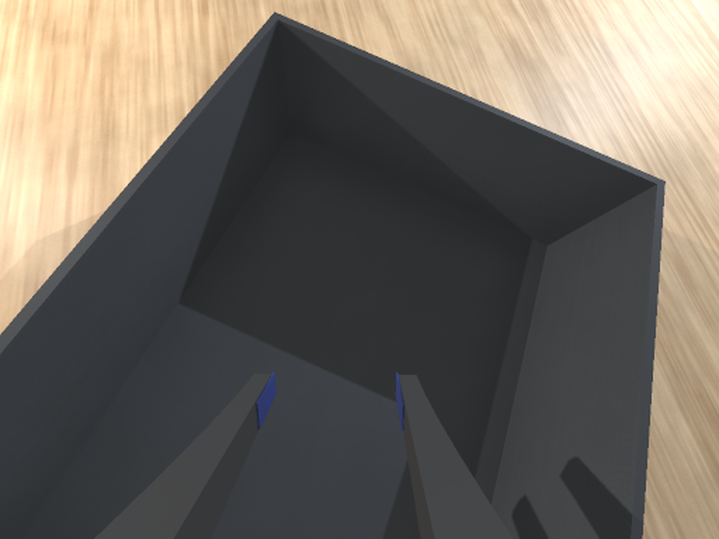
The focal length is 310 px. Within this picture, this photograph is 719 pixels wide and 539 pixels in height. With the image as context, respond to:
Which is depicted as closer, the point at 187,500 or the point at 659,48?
the point at 187,500

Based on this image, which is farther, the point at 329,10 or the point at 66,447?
the point at 329,10

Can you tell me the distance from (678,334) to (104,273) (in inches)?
13.27

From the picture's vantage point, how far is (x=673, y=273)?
0.232 m

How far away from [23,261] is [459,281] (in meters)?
0.260

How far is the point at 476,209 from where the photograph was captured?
0.218 m

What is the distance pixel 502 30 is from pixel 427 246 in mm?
250

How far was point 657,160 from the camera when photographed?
268 mm

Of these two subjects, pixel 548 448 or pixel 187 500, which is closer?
pixel 187 500

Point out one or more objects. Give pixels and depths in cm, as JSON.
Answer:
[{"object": "bin", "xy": [339, 289], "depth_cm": 19.2}]

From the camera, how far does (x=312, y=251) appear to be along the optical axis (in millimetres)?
198

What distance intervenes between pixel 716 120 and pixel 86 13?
0.560 meters

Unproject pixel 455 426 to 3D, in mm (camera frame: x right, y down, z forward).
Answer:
(54, 89, 175)

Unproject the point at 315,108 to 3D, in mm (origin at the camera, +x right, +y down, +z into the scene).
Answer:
(-28, -101, 195)

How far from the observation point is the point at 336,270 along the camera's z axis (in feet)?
0.642

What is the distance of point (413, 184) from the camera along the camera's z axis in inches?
8.70

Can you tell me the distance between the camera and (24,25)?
230 mm

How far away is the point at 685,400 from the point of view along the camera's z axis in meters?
0.200
